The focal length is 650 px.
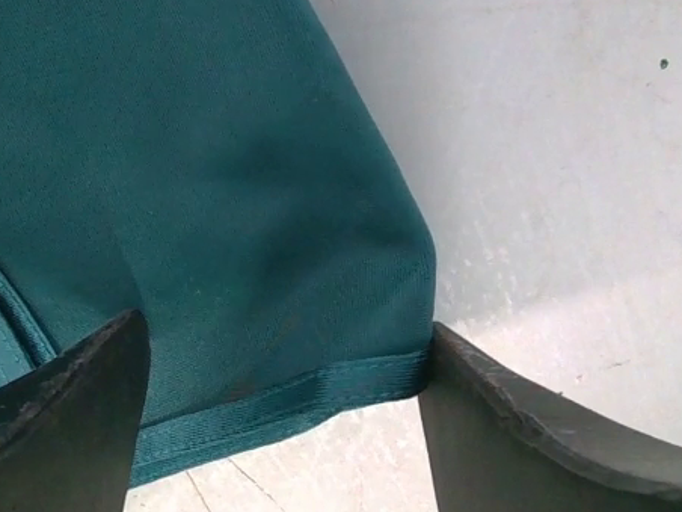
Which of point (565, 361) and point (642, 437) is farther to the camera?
point (565, 361)

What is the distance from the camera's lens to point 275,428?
151 mm

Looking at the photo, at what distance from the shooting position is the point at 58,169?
0.442ft

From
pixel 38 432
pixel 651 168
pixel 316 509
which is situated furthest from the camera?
pixel 316 509

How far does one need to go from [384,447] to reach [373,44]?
0.327 ft

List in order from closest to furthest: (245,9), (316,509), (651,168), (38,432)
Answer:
1. (38,432)
2. (245,9)
3. (651,168)
4. (316,509)

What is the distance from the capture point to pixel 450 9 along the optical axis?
5.24 inches

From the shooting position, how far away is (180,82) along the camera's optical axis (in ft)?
0.428

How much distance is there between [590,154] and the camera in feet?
0.479

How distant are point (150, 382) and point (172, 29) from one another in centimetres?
8.0

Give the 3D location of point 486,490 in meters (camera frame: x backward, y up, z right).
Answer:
(-0.099, -0.035, 0.022)

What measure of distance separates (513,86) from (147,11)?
0.077 m

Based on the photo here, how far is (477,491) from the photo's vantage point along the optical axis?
104 mm

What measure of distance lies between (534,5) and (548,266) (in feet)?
0.188

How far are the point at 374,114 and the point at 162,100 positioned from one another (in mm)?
45

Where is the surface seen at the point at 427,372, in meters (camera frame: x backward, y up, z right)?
(-0.139, -0.025, 0.018)

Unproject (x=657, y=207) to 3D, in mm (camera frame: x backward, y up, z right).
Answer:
(-151, 11, 70)

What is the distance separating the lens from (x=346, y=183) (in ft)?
0.453

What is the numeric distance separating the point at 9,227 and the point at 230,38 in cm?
6.4

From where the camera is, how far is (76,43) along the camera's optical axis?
0.127 metres

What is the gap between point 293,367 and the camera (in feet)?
0.484

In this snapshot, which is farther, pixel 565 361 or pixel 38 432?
pixel 565 361
